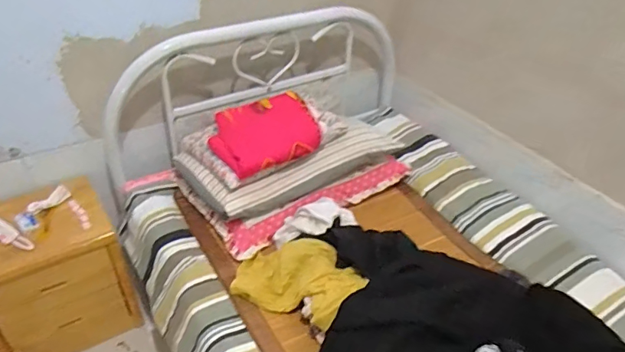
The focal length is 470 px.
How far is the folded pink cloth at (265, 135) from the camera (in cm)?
139.9
